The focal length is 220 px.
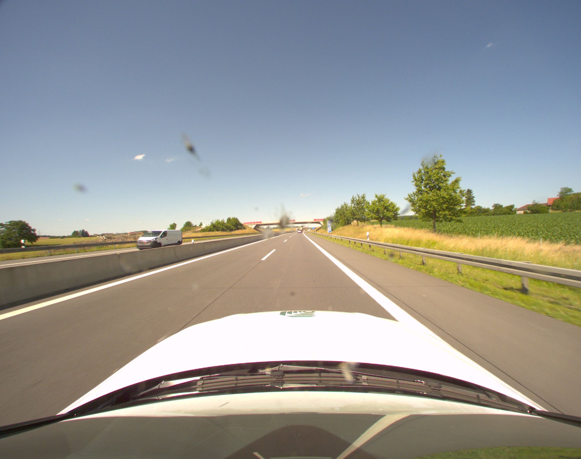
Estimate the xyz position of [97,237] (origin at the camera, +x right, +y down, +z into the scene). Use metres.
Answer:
(-37.00, 1.77, 40.85)

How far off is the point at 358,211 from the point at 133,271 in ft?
151

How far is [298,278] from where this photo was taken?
6654mm

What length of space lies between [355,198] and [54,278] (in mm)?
48018

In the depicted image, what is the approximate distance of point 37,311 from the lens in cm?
432

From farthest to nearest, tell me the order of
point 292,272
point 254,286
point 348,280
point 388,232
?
1. point 388,232
2. point 292,272
3. point 348,280
4. point 254,286

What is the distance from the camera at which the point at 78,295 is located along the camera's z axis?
5.34 m

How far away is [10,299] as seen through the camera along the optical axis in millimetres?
4719

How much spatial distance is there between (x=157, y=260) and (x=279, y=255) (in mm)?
6346

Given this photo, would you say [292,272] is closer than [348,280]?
No

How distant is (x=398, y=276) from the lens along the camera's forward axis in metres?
6.84

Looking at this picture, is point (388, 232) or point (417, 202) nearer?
point (417, 202)

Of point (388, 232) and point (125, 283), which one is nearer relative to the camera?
point (125, 283)

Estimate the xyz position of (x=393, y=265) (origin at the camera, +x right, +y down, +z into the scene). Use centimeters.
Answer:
(398, 149, 870)

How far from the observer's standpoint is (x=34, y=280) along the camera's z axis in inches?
209

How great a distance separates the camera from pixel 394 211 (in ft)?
115

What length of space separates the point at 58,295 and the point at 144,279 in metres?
2.00

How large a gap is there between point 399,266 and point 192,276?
775 cm

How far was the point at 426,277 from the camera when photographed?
6621 millimetres

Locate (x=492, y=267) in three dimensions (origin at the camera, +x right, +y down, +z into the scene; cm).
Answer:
(492, 97, 541)

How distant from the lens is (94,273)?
22.5ft

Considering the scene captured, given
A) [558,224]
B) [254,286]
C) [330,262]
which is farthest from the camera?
[558,224]

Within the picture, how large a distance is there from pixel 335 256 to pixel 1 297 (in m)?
11.3
